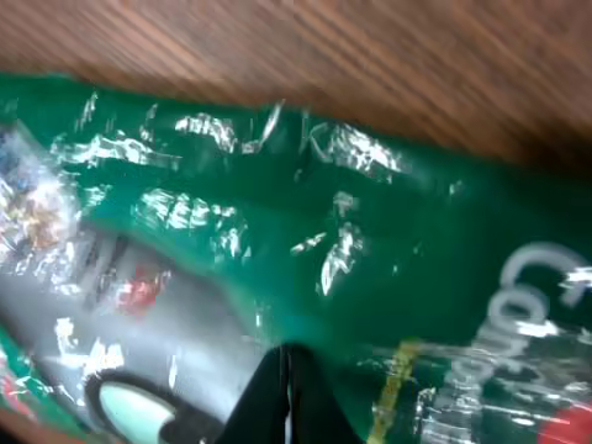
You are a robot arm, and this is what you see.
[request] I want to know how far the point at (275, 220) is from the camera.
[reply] About 8 centimeters.
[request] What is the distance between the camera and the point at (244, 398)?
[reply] About 7 centimeters.
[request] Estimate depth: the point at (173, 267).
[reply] About 9 centimeters.
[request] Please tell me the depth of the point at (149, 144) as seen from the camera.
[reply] About 8 centimeters.
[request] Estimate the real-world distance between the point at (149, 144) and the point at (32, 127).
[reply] About 3 centimeters.
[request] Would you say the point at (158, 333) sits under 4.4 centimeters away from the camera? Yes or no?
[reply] No.
